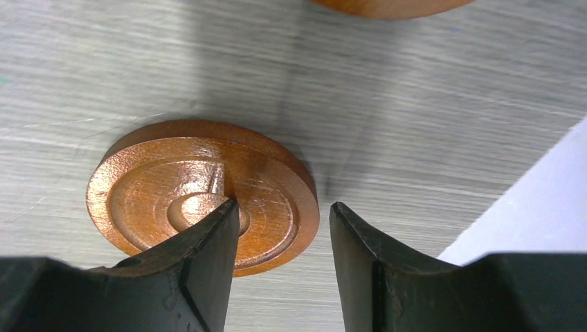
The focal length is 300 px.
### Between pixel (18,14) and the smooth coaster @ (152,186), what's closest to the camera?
pixel (18,14)

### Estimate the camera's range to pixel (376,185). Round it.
0.15 meters

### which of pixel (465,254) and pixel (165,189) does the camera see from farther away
pixel (465,254)

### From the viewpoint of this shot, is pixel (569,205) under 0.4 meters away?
yes

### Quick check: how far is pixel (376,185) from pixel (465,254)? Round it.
0.10 meters

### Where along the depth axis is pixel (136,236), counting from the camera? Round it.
0.15 meters

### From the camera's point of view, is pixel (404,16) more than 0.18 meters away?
no

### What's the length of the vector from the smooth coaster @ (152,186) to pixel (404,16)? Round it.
0.12 meters

